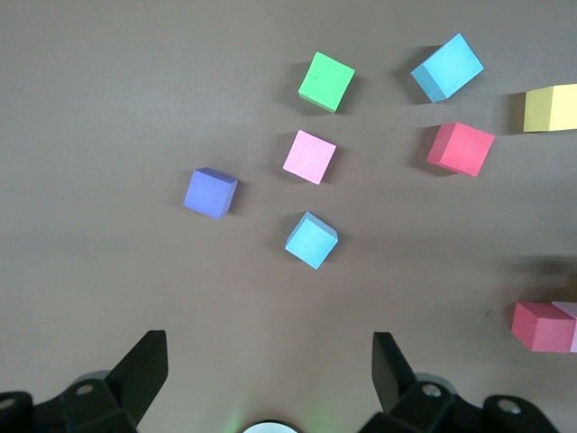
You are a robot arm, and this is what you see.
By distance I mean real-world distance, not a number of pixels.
**Question:** How far does the point at column 68, row 106 sit from the point at column 14, row 256?
**Answer:** 299 mm

**Question:** which is deeper the point at column 14, row 256 or the point at column 196, row 24
**Answer:** The more distant is the point at column 14, row 256.

**Question:** The point at column 560, row 359 is how far from the camera?
**Answer:** Depth: 630 mm.

**Question:** Would you say the point at column 387, row 356 is behind the point at column 484, row 205, depth-wise, from the camera's view? (Y/N)
**Answer:** N

**Question:** How far from the camera would you say the point at column 68, row 106 is?
**Answer:** Close to 574 mm.

**Question:** how far is it the point at column 278, row 235 to the point at column 387, row 356
**Answer:** They're about 481 mm apart.

